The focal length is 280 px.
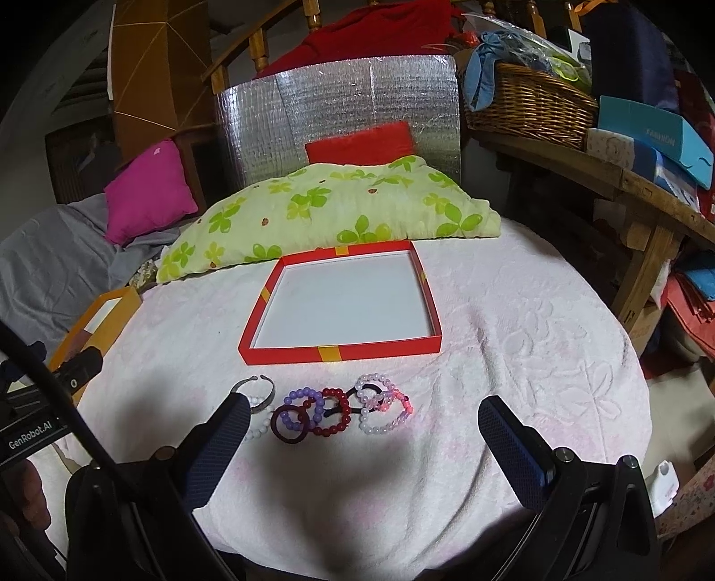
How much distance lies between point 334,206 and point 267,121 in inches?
28.30

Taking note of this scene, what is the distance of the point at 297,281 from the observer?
0.500 meters

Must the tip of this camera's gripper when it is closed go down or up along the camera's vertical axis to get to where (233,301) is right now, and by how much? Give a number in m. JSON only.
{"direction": "up", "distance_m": 0.063}

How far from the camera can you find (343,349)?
12.90 inches

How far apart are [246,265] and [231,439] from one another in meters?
0.596

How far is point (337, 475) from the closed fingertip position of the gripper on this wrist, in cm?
16.3

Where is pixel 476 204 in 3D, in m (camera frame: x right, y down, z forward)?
(0.263, -0.253, 0.558)

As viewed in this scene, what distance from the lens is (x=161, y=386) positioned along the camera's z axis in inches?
13.28

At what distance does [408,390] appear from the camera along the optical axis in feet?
0.983

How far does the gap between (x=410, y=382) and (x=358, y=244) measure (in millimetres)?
316

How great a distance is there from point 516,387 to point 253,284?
501 millimetres

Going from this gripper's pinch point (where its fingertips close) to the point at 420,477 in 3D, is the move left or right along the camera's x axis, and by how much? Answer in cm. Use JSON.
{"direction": "right", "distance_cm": 5.5}

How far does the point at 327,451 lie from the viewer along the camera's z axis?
0.257m

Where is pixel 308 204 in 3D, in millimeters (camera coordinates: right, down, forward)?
(-124, -252, 587)

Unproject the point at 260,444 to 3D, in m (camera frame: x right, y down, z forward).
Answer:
(-0.114, 0.145, 0.267)

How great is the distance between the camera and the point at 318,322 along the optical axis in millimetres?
401

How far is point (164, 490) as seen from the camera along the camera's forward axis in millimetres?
46

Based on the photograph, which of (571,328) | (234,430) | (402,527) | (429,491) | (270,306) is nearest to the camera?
(234,430)

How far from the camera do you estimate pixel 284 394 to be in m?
0.316

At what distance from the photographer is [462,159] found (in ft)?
3.081

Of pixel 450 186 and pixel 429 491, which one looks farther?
pixel 450 186

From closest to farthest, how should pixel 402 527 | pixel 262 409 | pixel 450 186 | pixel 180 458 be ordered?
pixel 180 458 → pixel 402 527 → pixel 262 409 → pixel 450 186

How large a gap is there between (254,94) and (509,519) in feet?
4.533

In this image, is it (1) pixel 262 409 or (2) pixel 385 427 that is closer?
(2) pixel 385 427

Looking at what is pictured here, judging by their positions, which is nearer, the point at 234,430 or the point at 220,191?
the point at 234,430

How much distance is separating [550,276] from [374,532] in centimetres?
51.8

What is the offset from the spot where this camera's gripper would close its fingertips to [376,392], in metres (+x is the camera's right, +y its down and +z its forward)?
(0.015, 0.050, 0.172)
